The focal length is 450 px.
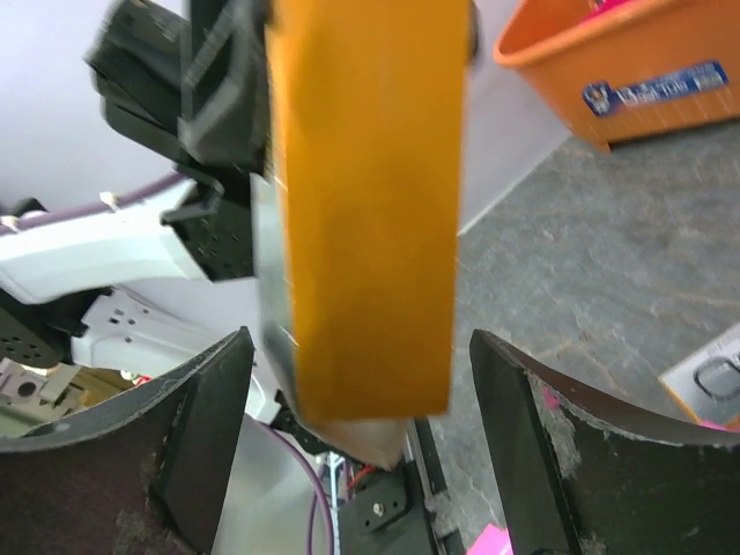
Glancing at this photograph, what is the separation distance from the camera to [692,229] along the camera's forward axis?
1.285ft

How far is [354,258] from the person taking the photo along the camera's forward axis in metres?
0.100

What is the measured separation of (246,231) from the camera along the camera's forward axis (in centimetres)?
27.1

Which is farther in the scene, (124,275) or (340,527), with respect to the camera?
(340,527)

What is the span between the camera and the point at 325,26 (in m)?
0.083

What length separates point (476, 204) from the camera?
67.6 centimetres

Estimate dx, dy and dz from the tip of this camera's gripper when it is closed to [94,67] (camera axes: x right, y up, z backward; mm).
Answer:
(-132, 124, -70)

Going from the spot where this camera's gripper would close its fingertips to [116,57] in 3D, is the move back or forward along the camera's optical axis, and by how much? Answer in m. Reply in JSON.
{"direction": "forward", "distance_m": 0.067}

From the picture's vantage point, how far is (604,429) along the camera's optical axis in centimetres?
7.1

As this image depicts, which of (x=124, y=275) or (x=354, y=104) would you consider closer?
(x=354, y=104)

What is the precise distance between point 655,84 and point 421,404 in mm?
433

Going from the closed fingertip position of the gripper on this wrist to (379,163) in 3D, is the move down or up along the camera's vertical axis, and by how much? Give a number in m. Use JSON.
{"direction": "up", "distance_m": 0.044}

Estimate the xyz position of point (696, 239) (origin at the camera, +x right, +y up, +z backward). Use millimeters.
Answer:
(282, 33, -384)

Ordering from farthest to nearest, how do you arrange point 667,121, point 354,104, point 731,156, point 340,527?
point 340,527 → point 667,121 → point 731,156 → point 354,104

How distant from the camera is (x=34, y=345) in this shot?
0.384m

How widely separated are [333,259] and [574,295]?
40.9 centimetres

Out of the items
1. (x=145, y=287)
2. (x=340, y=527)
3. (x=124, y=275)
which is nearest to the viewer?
(x=124, y=275)

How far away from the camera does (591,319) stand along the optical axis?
41.7cm

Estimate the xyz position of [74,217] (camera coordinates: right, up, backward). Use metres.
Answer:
(-0.215, 0.044, -0.327)

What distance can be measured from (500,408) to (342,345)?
4.7 centimetres

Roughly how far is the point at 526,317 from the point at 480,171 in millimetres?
303

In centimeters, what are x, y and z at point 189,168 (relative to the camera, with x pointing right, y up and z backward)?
(-10.2, 6.3, -25.7)

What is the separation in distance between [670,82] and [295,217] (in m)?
0.443

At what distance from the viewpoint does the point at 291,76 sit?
85mm

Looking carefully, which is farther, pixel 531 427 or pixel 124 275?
pixel 124 275

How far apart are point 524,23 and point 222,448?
58.7cm

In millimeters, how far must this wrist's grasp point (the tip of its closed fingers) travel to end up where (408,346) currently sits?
42
